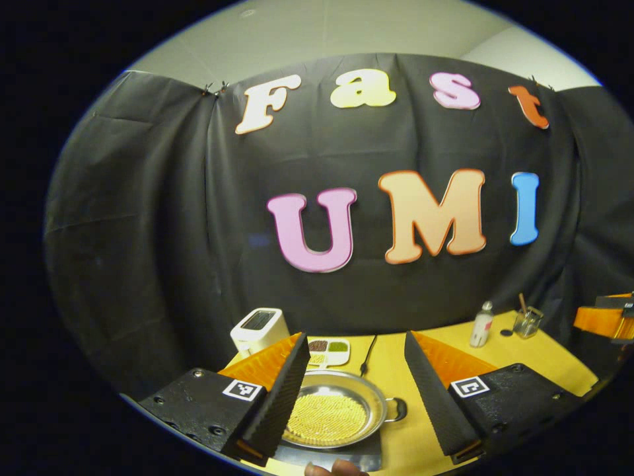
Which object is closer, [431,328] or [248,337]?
[248,337]

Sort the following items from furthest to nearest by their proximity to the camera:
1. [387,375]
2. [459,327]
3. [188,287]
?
[188,287] > [459,327] > [387,375]

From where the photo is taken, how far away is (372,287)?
64.5cm

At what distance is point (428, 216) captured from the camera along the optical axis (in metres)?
0.543

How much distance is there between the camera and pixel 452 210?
20.55 inches

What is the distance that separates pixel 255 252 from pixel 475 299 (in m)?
0.832

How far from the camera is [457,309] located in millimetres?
601

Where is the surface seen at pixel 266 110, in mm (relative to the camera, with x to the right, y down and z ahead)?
(-213, -530, 638)

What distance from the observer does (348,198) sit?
0.595 metres

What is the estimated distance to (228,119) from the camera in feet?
2.257

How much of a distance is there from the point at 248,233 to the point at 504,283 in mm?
974

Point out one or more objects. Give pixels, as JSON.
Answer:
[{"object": "flat black induction cooktop", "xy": [330, 457]}]

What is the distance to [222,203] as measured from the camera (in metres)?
0.749

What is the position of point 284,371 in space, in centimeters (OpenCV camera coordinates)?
(-2.1, 7.8, 9.0)

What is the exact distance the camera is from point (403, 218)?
22.18 inches

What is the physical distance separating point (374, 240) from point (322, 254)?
0.172m

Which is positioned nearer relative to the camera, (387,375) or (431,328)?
(387,375)

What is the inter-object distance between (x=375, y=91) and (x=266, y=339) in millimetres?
944
